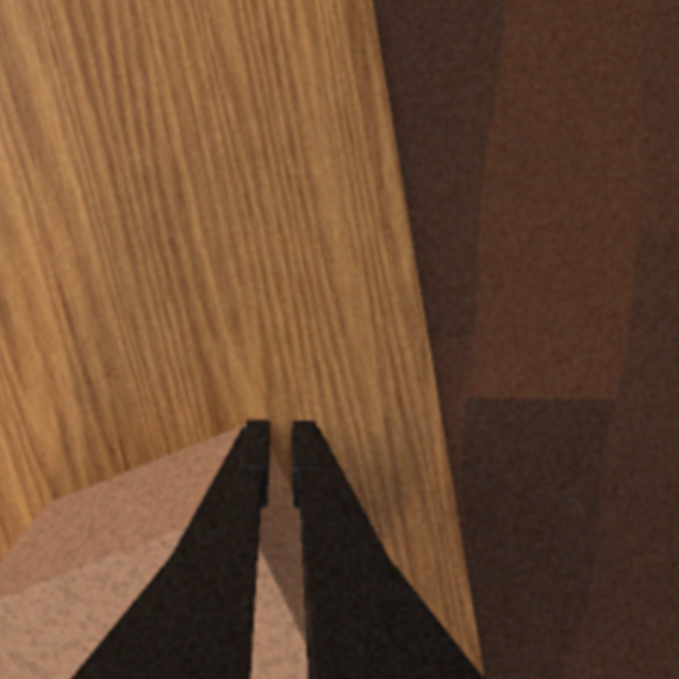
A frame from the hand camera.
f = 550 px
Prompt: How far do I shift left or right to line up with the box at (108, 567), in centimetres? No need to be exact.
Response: left 4 cm

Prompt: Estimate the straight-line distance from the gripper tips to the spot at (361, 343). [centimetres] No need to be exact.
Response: 4 cm

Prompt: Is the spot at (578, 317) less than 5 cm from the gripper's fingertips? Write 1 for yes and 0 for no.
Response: 0

